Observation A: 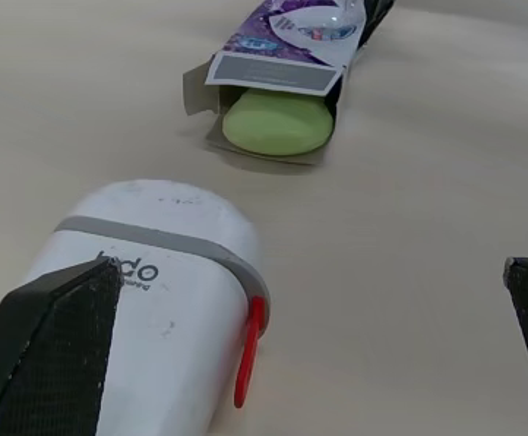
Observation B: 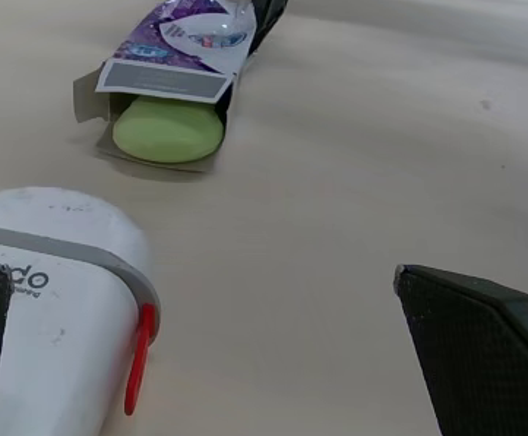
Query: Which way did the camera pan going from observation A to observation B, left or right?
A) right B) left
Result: A) right
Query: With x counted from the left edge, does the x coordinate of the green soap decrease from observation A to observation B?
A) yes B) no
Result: A) yes
